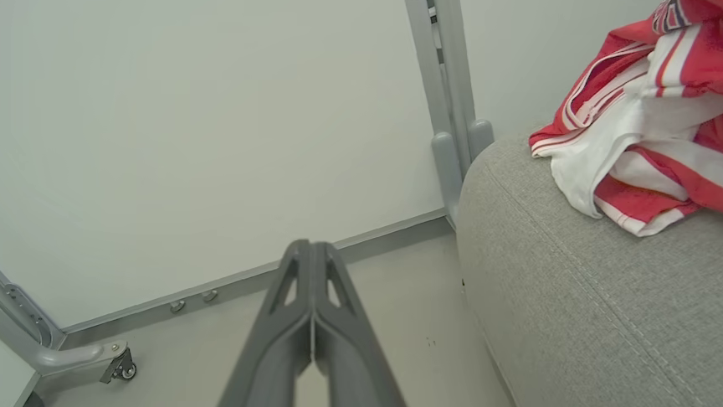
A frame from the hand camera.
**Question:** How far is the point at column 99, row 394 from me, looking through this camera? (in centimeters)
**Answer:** Somewhere near 73.6cm.

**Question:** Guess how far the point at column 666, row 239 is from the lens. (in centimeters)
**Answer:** It's 27.6cm away.

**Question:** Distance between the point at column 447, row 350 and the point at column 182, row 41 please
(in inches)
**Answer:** 24.7in or so.

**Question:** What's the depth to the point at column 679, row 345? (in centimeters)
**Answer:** Somewhere near 23.2cm.

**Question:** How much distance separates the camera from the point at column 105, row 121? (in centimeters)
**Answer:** I'd estimate 64.2cm.

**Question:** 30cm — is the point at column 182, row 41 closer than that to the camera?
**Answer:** nope

